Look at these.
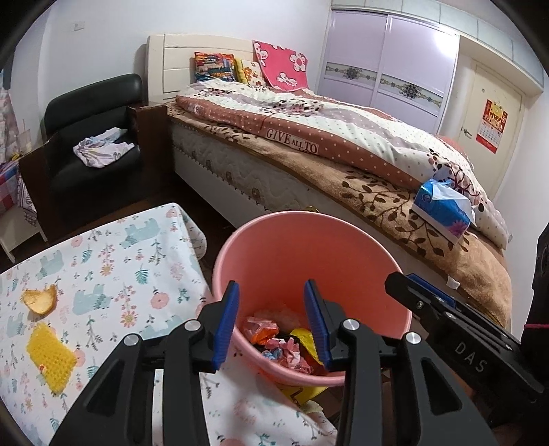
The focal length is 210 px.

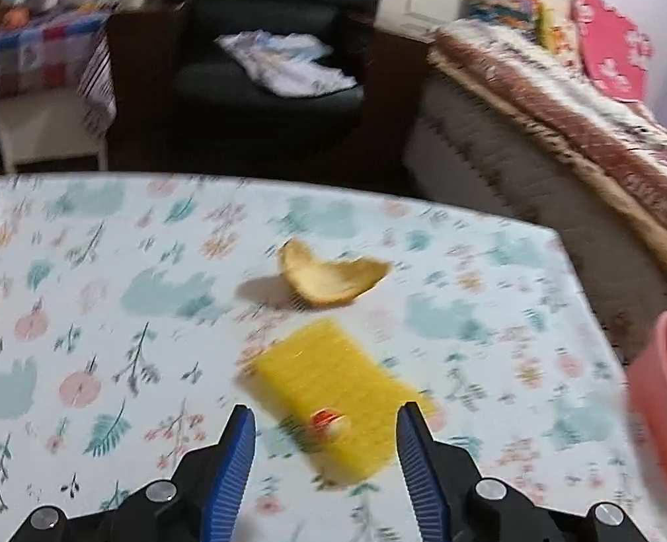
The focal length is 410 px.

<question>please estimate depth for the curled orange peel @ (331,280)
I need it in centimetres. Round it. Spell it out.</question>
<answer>Twenty-six centimetres</answer>
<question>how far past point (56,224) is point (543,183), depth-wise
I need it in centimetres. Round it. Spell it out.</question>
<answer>Fifty-two centimetres</answer>
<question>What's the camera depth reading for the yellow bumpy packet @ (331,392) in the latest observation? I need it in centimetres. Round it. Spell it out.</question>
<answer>Nineteen centimetres</answer>
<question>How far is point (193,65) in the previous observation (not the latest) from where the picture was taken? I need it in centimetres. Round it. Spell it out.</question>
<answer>One hundred twenty-two centimetres</answer>
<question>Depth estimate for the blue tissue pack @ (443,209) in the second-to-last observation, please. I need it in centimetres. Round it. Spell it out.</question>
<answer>Thirty-two centimetres</answer>
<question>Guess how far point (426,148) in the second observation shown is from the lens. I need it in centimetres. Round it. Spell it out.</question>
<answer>One hundred twenty centimetres</answer>
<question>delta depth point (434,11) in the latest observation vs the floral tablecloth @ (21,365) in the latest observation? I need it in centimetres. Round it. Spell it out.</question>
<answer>One hundred thirty-one centimetres</answer>
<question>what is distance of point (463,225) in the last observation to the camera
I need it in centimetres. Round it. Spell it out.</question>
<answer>Thirty-four centimetres</answer>
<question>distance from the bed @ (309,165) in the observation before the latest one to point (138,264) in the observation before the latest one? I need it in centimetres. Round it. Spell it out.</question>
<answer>Forty-four centimetres</answer>
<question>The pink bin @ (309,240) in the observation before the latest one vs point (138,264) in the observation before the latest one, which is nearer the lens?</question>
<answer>Point (138,264) in the observation before the latest one</answer>
